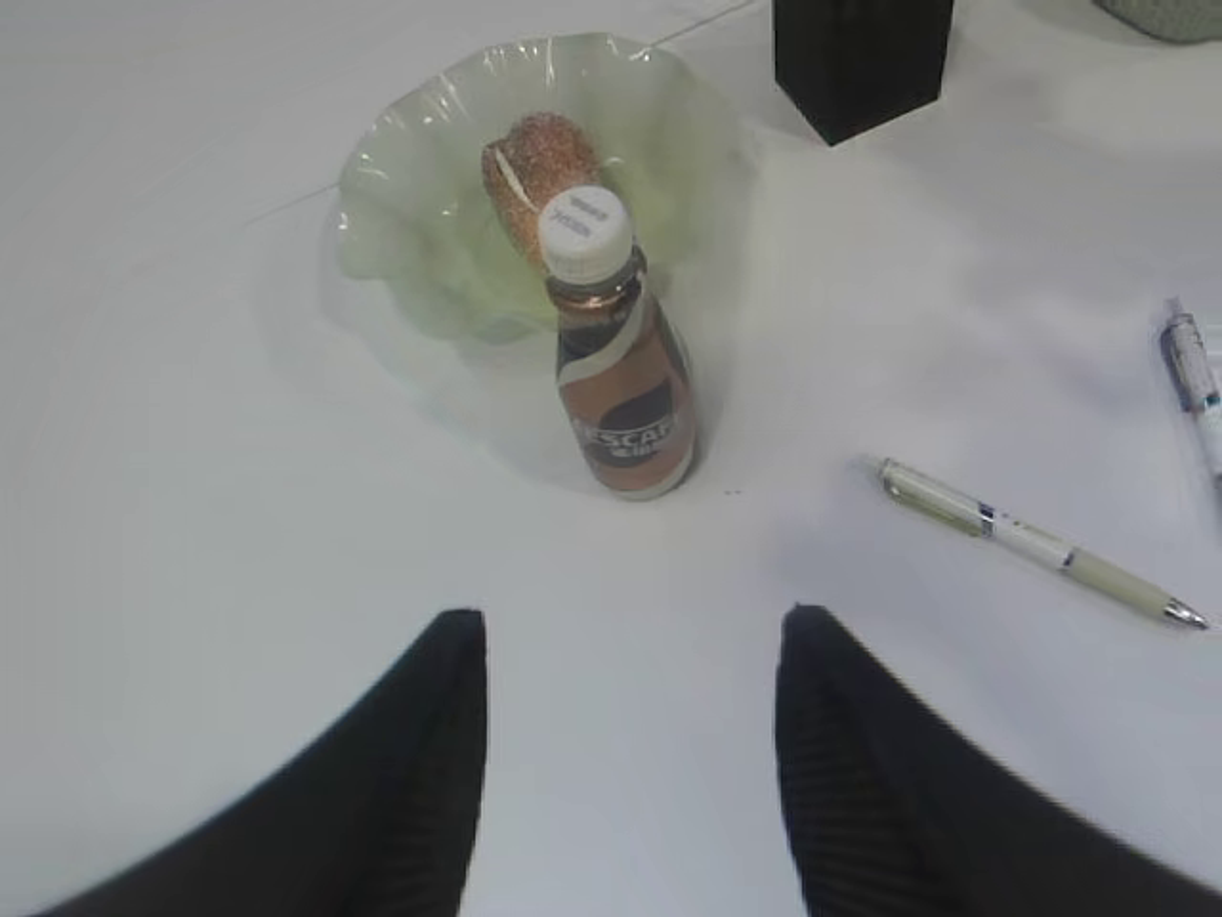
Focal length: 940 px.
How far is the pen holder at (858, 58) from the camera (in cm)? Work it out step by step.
Physical size ≈ 9.7 cm
Opposite edges: (774, 73), (944, 73)
Apparent size = 944 − 774 = 170 px
Distance = focal length × physical size ÷ apparent size = 940 × 9.7 ÷ 170 = 53.6 cm
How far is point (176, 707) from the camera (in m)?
0.43
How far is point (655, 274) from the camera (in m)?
0.52
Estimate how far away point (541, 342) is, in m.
0.51
